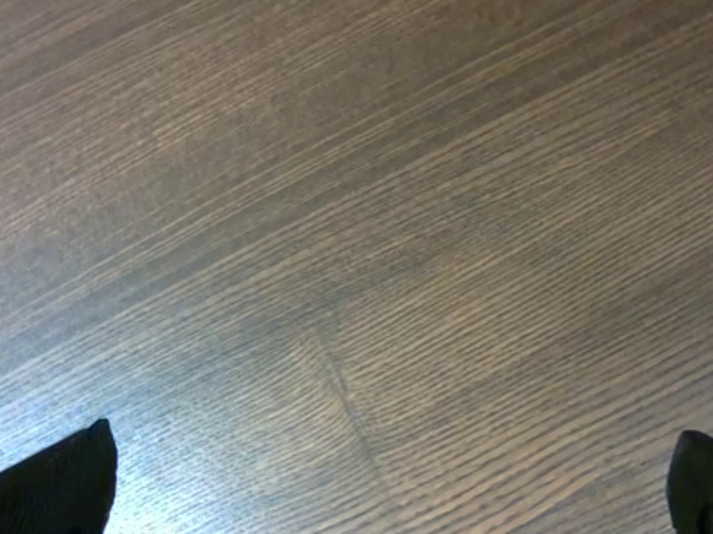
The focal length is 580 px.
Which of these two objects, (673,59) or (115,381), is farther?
(115,381)

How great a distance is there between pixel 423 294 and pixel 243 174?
0.095 m

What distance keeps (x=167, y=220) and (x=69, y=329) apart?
0.063 m

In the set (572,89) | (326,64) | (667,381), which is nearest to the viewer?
(667,381)

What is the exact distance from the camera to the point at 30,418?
0.834 feet

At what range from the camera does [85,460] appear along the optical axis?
90mm

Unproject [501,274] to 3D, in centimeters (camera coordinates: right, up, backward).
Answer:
(5.7, -0.3, -22.2)

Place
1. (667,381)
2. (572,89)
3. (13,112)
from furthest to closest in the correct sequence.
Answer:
1. (13,112)
2. (572,89)
3. (667,381)

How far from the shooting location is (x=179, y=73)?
0.881 feet

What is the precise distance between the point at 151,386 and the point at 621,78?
232 mm

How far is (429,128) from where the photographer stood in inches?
9.41

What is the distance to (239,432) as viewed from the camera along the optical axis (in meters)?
0.234

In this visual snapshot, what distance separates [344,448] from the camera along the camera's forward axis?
22.4cm

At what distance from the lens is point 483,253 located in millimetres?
225

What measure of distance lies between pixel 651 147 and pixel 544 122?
0.043 m

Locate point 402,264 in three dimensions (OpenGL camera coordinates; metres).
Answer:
(0.019, 0.001, -0.231)

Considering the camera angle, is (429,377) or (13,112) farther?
(13,112)

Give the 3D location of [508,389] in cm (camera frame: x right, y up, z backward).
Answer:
(5.8, -4.6, -21.5)

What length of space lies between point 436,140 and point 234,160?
0.089 metres

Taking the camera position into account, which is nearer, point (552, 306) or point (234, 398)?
point (552, 306)

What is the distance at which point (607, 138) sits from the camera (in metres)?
0.223

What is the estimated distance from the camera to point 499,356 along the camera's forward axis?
8.56 inches

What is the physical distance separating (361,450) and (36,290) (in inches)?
6.37
